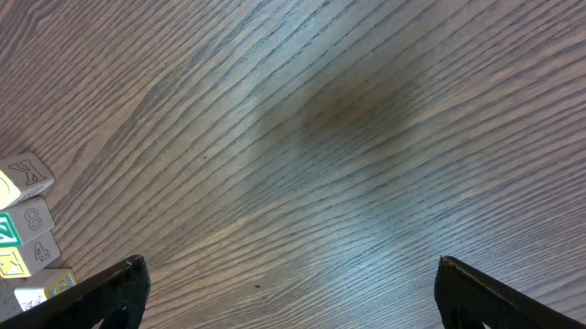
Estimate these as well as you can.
Does the pale wooden block at (x=25, y=260) fall outside a 400 millimetres radius around the gripper's fingertips? no
Would the fingertips overshoot the cream cube at (x=27, y=177) if the gripper advanced 61 millimetres? no
Does the cream cube at (x=27, y=177) need moving right or left to be centred horizontally in the frame? right
